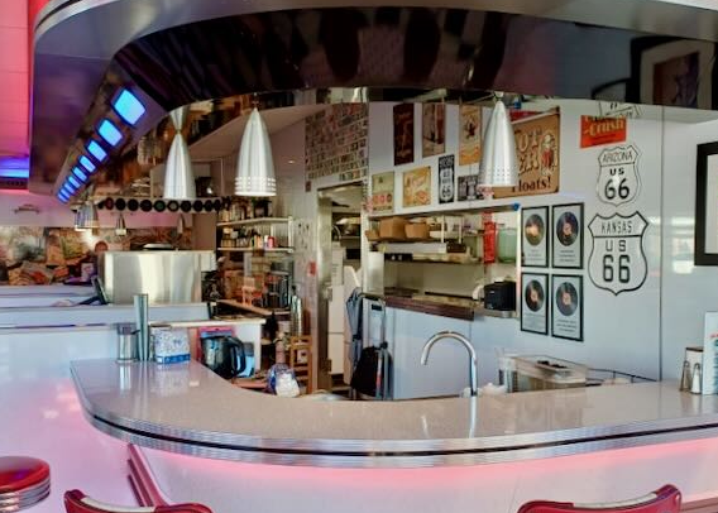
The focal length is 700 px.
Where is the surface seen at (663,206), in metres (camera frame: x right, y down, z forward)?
(1.52, -0.25, 3.44)

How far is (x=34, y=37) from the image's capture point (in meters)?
2.75

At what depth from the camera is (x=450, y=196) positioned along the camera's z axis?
217 inches

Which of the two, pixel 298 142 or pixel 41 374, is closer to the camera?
pixel 41 374

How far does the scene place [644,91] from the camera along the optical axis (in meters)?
2.76

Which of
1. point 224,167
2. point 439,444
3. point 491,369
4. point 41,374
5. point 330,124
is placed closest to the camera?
point 439,444

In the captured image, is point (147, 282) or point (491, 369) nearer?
point (491, 369)

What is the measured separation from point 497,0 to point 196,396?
1.86 metres

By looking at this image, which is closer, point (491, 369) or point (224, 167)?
point (491, 369)

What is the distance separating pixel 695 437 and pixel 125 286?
482 centimetres

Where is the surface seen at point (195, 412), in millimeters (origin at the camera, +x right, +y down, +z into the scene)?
(-581, 557, 2543)

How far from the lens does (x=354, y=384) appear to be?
674 cm

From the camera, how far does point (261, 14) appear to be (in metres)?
2.22

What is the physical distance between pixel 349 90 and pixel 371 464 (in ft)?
4.24

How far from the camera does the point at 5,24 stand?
4055 mm

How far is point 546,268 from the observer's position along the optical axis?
14.3ft

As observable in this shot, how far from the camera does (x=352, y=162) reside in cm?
730

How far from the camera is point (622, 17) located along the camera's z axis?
2272mm

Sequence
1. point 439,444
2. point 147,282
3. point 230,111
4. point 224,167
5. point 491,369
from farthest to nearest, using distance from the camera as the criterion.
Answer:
point 224,167 > point 147,282 > point 491,369 > point 230,111 > point 439,444

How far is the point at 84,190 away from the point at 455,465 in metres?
6.85

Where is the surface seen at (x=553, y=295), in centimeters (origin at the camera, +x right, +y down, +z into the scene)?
(120, 24, 429)

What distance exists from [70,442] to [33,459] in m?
0.94

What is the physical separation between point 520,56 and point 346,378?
5876 mm
